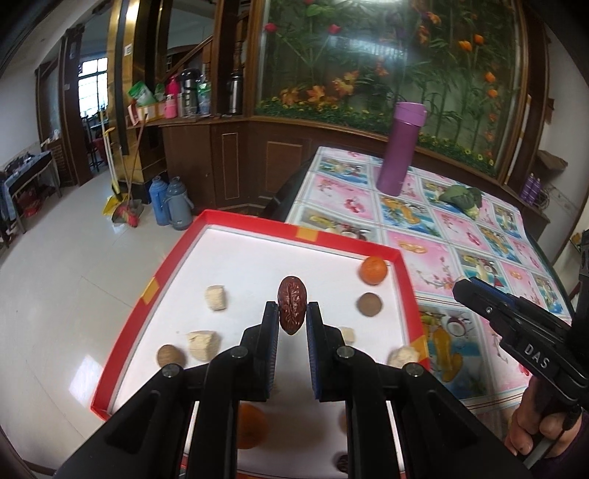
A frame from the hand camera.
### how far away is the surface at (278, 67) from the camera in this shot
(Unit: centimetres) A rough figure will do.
roughly 108 centimetres

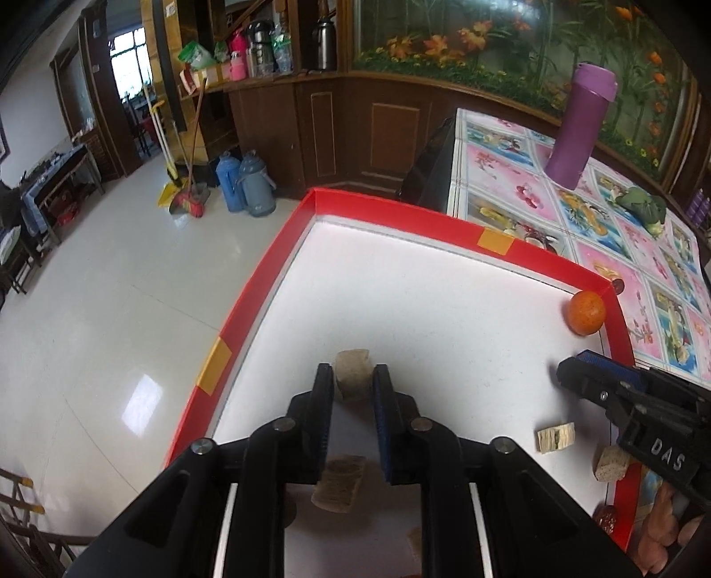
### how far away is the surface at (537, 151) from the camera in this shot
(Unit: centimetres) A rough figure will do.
roughly 37 centimetres

